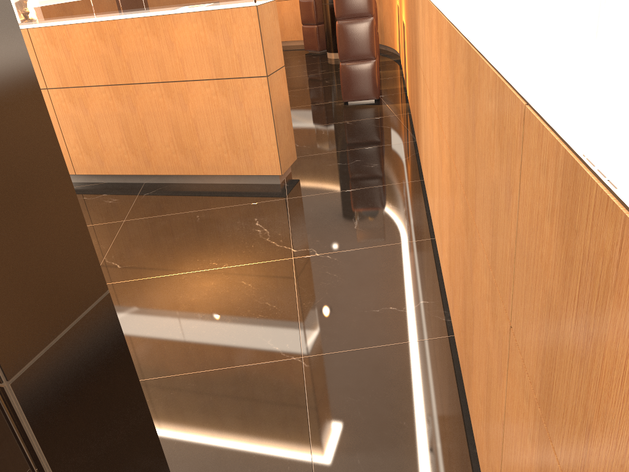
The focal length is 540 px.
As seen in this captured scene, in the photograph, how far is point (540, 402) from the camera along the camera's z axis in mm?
1019

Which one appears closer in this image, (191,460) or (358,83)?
(191,460)

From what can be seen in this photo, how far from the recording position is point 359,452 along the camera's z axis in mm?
2128

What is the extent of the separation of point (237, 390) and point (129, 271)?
151 cm

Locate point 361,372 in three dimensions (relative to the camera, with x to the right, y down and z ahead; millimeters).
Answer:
(218, 632, 2532)

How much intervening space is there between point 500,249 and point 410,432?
3.78 ft

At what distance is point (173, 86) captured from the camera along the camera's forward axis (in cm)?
454

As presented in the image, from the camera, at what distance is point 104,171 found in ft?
17.0

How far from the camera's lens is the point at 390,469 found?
2.04 metres

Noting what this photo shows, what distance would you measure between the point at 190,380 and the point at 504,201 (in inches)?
73.7

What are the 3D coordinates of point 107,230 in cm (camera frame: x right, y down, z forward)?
(-163, -4, 428)

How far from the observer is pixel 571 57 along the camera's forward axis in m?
0.77

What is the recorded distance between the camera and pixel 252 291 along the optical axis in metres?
3.25

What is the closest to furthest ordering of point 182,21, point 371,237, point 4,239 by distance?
1. point 4,239
2. point 371,237
3. point 182,21

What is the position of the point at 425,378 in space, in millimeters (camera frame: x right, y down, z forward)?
(499, 639, 2449)

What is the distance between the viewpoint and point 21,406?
131cm

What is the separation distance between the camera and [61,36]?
182 inches

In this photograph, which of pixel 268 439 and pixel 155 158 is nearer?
pixel 268 439

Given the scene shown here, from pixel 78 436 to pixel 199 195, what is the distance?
3.36 meters

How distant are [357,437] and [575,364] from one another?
5.03 ft

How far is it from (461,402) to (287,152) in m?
2.96

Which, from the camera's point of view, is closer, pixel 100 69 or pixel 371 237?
pixel 371 237

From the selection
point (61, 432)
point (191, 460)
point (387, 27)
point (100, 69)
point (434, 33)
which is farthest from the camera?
point (387, 27)
